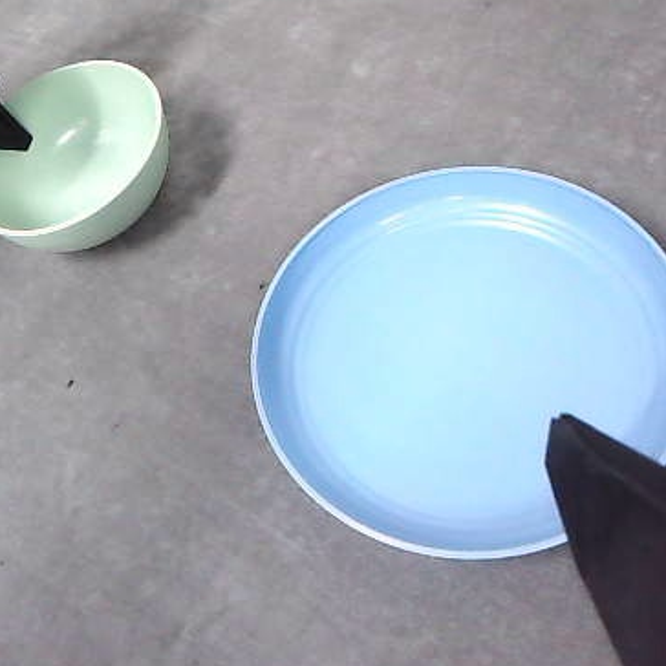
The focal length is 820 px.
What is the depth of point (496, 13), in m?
0.535
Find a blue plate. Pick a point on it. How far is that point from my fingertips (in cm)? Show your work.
Where the fingertips would meet: pixel (250, 444), depth ≈ 12.3 cm
Blue plate: pixel (476, 357), depth ≈ 40.2 cm
Forward = object depth − fingertip depth = 40.2 − 12.3 = 27.9 cm
Right of the fingertips ≈ 11.2 cm
Down from the fingertips ≈ 2.5 cm
Straight-line distance = √(forward² + right² + down²) = √(27.9² + 11.2² + 2.5²) = 30.2 cm
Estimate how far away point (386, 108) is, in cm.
51.8
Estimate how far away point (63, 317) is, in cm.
50.3
